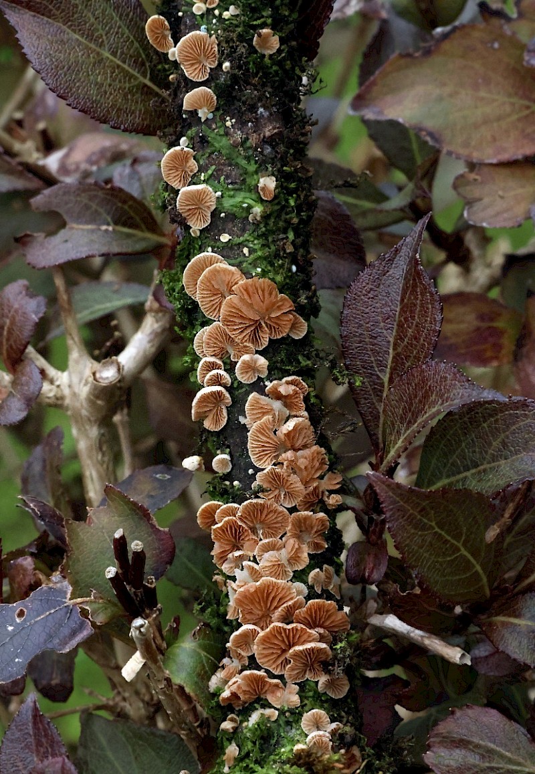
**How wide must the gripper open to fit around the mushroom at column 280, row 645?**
1.7 centimetres

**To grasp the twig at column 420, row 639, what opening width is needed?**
0.4 centimetres

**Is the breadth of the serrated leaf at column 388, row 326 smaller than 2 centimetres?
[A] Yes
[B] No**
[B]

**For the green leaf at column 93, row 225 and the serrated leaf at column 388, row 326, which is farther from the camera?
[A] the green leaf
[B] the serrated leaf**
[A]

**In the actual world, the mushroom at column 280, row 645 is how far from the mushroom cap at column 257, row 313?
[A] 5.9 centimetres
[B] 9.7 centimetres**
[B]

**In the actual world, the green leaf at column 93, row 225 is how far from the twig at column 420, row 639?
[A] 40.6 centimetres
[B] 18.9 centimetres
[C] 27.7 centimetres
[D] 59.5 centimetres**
[B]

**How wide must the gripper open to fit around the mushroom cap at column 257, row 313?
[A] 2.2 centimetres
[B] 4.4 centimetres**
[A]

